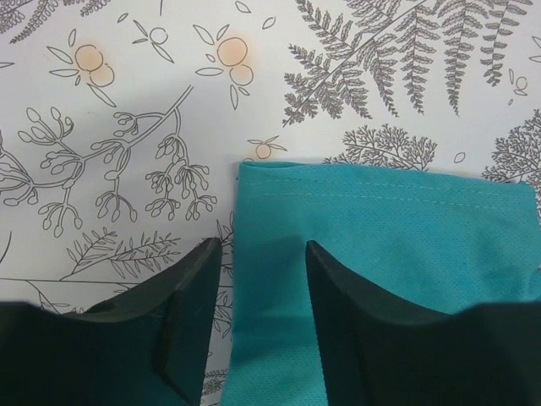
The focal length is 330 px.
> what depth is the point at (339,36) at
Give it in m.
Around 0.142 meters.
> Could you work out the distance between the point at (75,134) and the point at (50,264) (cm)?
Around 5.9 centimeters.
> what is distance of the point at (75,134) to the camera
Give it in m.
Around 0.137 meters.
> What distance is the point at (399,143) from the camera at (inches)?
Around 6.1 inches.
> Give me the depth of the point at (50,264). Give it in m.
Around 0.145 meters.
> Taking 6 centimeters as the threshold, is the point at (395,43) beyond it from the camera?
Yes.
